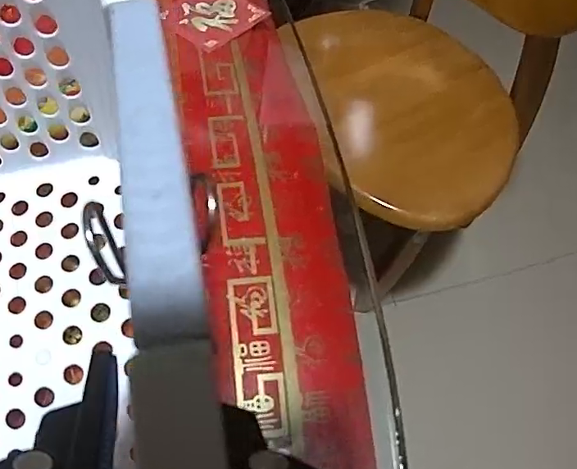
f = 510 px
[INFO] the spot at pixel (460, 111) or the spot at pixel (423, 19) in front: the spot at pixel (460, 111)
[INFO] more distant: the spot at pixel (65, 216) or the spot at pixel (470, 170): the spot at pixel (470, 170)
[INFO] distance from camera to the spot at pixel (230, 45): 27.9 cm
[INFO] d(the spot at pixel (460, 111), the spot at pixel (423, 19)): 27.0 cm
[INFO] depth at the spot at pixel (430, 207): 67.0 cm
